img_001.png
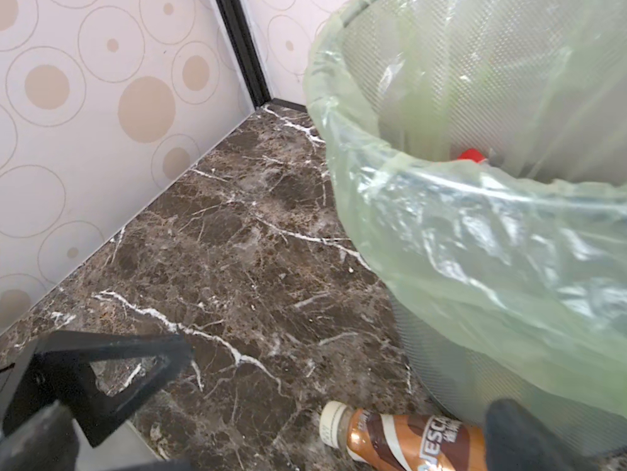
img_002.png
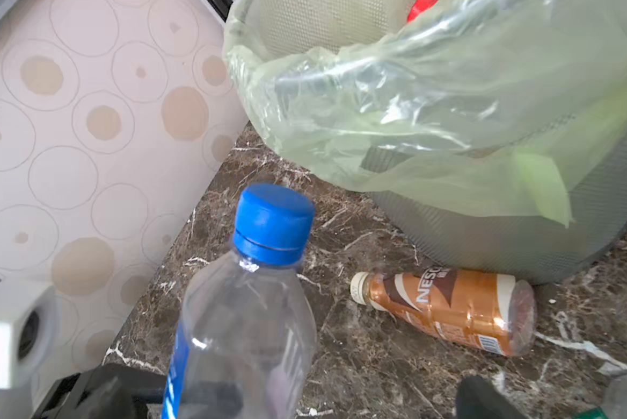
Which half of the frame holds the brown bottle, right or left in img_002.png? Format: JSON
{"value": "right"}
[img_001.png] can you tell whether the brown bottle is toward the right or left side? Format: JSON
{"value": "right"}
